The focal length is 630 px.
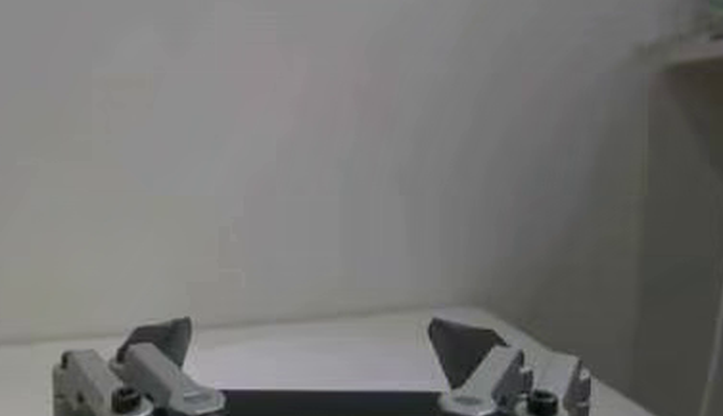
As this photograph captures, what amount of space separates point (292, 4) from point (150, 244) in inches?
11.91

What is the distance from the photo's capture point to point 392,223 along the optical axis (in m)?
0.730

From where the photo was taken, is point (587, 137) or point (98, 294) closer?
point (98, 294)

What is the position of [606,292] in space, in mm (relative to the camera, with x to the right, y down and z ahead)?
(295, 102, 809)

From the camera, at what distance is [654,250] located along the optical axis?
817 mm

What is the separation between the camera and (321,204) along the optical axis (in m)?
0.705

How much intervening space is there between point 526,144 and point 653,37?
0.202m

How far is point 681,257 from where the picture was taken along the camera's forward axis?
82.7cm

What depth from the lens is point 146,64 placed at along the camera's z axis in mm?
638

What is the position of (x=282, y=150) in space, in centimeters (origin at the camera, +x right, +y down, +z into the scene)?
(-8.8, -6.3, 68.6)

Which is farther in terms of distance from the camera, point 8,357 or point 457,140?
point 457,140

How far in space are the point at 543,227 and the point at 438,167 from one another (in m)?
0.151

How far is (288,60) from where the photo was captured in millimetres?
675

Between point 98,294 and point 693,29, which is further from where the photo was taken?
point 693,29

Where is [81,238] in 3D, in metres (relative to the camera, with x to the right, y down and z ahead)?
(-0.300, 0.033, 0.643)

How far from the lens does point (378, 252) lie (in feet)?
2.393

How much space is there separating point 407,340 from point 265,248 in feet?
0.599

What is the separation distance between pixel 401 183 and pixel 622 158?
274mm

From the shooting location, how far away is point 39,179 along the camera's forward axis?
625mm

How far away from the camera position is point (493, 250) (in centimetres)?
76.5

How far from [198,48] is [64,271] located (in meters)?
0.279
